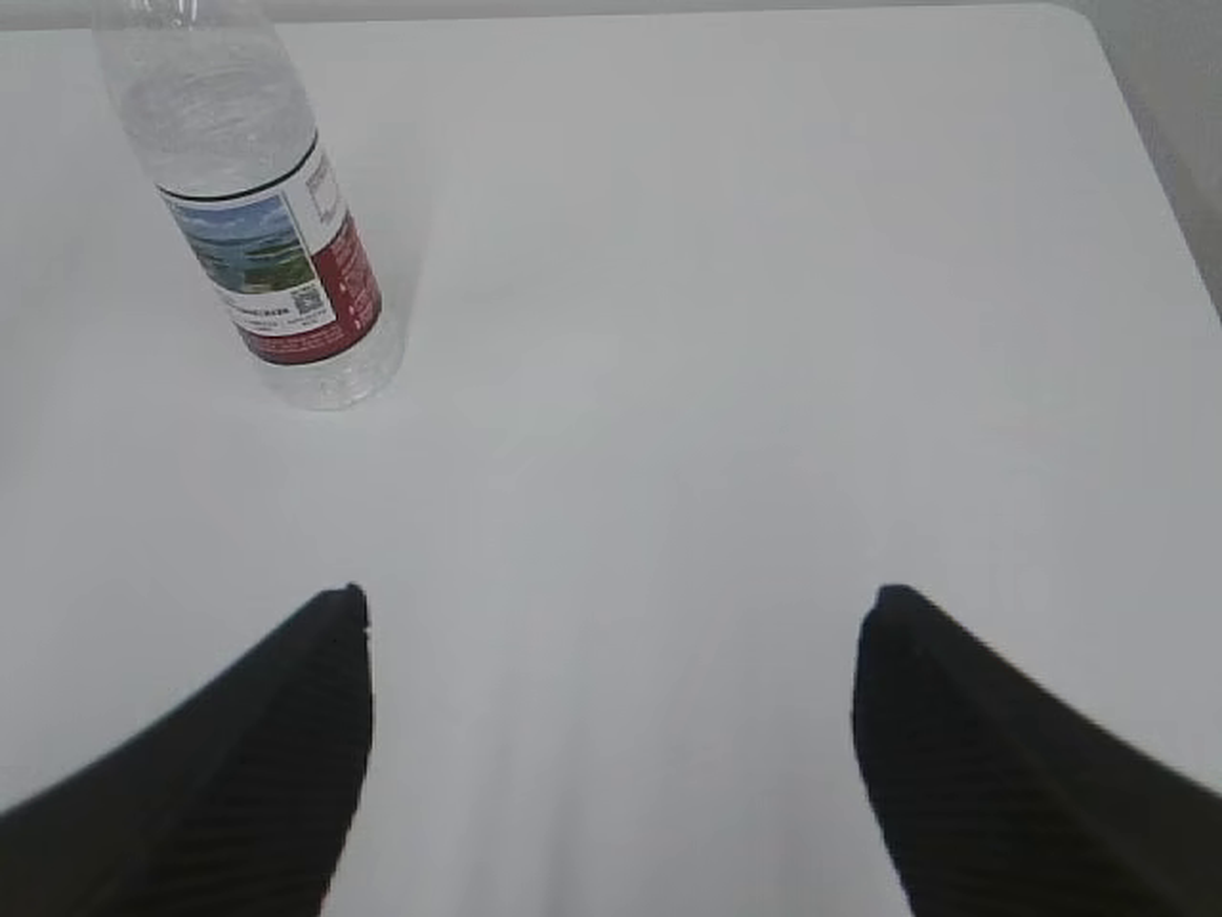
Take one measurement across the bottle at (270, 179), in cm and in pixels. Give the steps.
True span: about 5.8 cm
Opposite edges: (178, 222), (325, 154)
Span in the image = sqrt((325 - 178)^2 + (222 - 154)^2) = 162 px
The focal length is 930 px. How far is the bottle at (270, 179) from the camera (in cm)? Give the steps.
Distance = focal length * true span / span in the image = 930 * 5.8 / 162 = 33.3 cm
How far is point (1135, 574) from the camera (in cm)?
35.1
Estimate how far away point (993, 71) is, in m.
0.54
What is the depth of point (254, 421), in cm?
42.4
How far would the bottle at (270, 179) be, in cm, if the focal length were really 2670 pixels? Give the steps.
Distance = focal length * true span / span in the image = 2670 * 5.8 / 162 = 95.6 cm
